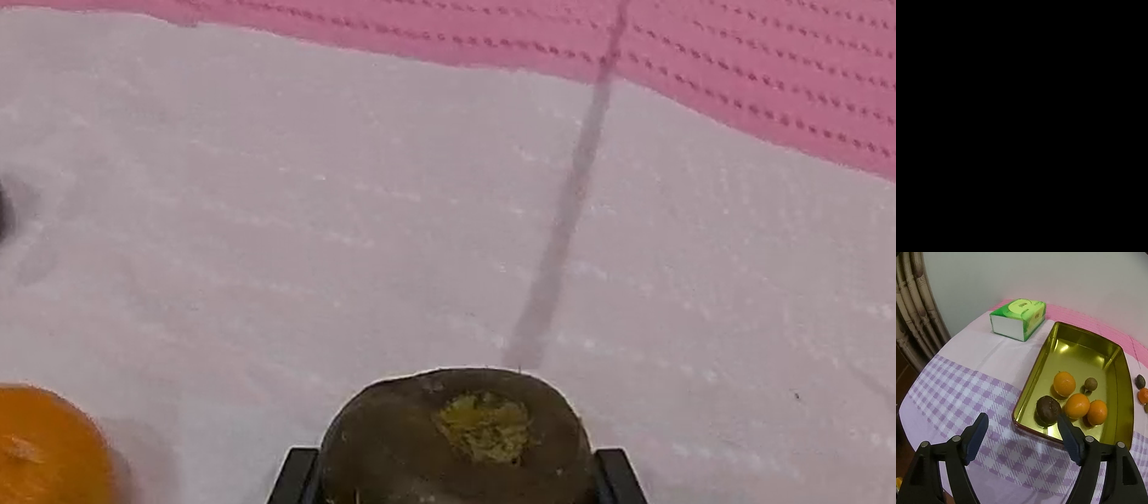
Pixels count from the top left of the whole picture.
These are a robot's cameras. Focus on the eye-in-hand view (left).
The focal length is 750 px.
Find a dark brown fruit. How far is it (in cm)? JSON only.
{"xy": [460, 495], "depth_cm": 9.9}
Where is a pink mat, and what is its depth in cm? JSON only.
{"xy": [825, 40], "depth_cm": 24.9}
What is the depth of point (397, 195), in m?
0.197
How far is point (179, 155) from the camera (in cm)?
20.5
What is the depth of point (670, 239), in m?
0.187
